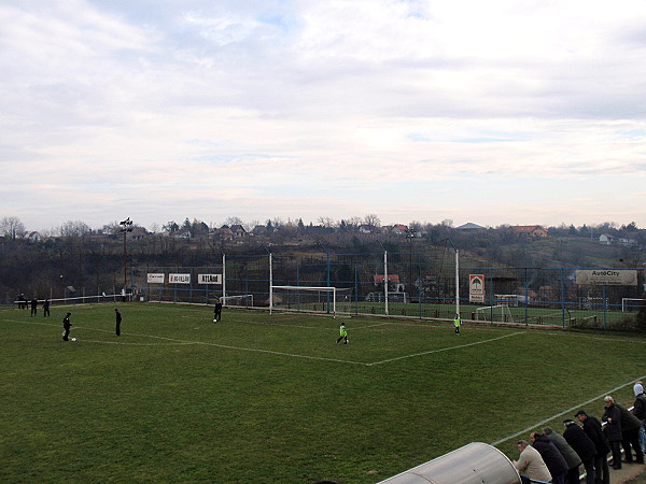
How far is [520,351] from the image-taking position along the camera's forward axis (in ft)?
86.7

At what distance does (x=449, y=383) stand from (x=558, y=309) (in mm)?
41048

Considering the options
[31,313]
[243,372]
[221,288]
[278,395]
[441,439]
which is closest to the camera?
[441,439]

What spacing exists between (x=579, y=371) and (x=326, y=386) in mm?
9596

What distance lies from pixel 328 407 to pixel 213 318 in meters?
27.5

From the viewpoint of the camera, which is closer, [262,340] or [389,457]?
[389,457]

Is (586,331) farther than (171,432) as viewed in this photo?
Yes

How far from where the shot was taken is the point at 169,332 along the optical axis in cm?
3538

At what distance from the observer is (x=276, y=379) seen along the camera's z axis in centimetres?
2081

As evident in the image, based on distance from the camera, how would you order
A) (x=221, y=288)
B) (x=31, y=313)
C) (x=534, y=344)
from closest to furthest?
1. (x=534, y=344)
2. (x=31, y=313)
3. (x=221, y=288)

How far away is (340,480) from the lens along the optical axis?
444 inches

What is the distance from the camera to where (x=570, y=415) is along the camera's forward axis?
15.4 m

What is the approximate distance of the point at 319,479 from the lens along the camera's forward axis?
1136 cm

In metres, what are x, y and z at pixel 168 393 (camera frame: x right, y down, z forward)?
(-4.99, 4.88, 18.92)

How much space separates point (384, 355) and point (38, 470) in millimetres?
16095

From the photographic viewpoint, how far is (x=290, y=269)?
217 feet

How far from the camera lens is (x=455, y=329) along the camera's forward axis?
1302 inches

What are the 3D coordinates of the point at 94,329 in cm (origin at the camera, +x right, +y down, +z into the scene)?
(-1461, 560, 3744)

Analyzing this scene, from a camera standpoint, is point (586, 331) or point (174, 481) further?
point (586, 331)

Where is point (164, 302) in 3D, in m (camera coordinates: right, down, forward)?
(-16.37, 6.27, 60.41)

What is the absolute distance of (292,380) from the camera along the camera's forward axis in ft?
67.6

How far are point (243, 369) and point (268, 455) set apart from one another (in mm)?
10213

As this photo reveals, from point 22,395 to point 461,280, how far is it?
2115 inches
